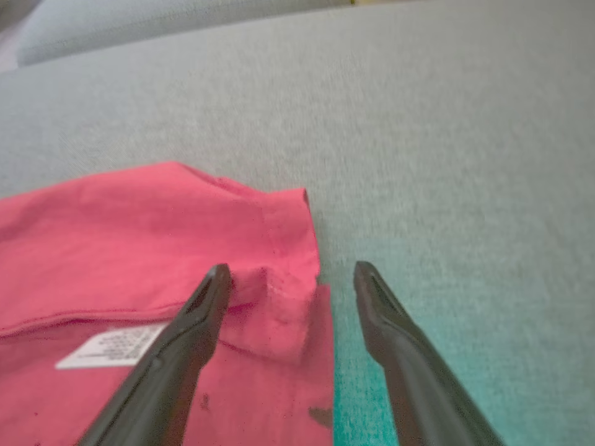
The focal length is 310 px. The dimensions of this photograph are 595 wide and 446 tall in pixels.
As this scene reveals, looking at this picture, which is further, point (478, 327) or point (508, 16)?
point (508, 16)

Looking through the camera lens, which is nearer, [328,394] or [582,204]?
[328,394]

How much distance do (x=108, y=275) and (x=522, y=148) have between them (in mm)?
209

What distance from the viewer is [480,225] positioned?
0.139 m

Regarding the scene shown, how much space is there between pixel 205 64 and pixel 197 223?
167 millimetres

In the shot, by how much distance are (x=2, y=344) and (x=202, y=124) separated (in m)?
0.151

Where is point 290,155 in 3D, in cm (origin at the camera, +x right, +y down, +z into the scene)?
(-0.4, -3.7, 17.1)

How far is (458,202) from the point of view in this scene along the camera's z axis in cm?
14.7

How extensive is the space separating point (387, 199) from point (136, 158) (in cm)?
14.8

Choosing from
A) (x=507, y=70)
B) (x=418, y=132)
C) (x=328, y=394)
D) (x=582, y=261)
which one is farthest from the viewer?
(x=507, y=70)

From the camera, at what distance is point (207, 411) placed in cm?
10.2

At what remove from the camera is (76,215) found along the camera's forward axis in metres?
0.139

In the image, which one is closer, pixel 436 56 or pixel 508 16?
pixel 436 56

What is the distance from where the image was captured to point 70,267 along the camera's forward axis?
129 mm

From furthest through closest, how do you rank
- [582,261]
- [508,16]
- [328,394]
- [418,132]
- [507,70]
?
[508,16], [507,70], [418,132], [582,261], [328,394]

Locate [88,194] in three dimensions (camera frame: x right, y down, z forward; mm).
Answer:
(-97, -14, 139)

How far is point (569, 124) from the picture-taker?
170 millimetres

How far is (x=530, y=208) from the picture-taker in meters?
0.142

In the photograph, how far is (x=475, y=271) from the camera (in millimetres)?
128

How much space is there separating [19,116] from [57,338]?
0.219m

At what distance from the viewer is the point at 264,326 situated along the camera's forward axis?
11.1 centimetres

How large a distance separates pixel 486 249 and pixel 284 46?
207 mm

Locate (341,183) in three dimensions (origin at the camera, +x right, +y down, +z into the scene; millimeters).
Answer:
(22, -20, 158)
